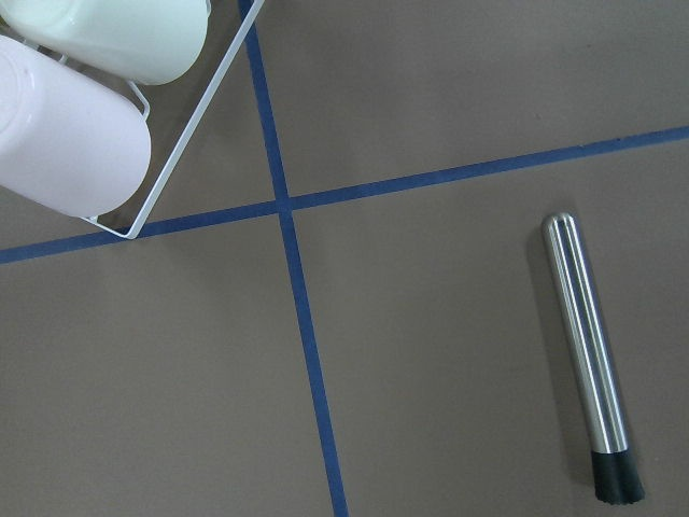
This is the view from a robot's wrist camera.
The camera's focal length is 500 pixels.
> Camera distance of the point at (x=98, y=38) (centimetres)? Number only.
23.1
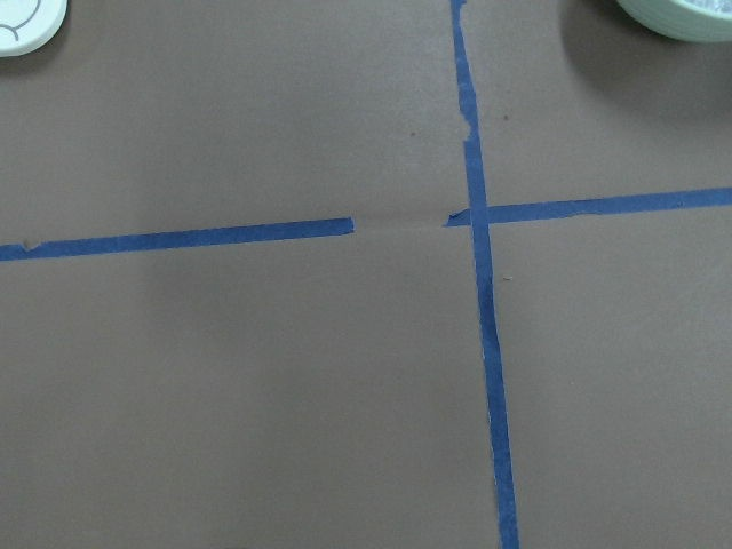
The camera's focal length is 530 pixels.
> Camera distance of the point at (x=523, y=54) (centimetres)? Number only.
31.5
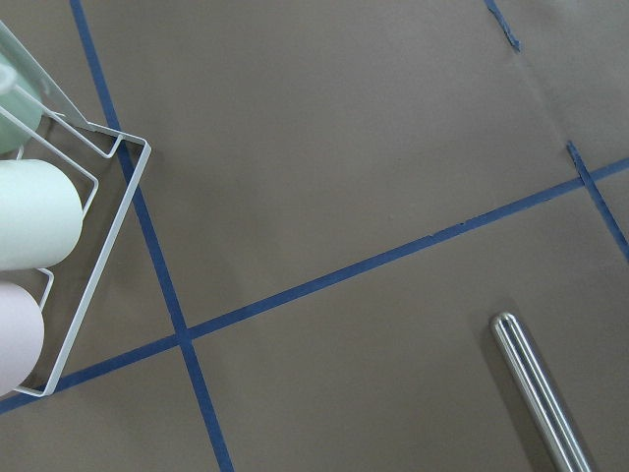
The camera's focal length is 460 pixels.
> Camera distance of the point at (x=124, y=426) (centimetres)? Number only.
36.2
